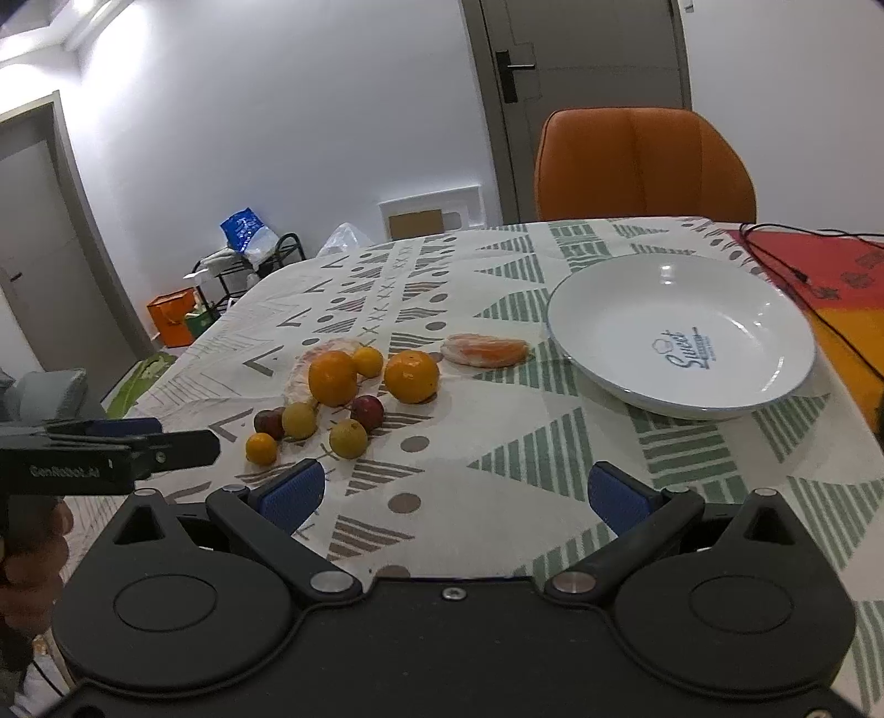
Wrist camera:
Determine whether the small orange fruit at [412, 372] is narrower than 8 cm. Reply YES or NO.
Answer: YES
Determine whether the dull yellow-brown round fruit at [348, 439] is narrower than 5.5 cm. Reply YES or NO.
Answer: YES
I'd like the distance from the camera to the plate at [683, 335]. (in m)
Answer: 0.289
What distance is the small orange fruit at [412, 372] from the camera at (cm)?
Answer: 28.2
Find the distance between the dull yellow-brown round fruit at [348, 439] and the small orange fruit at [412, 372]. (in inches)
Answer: 2.5
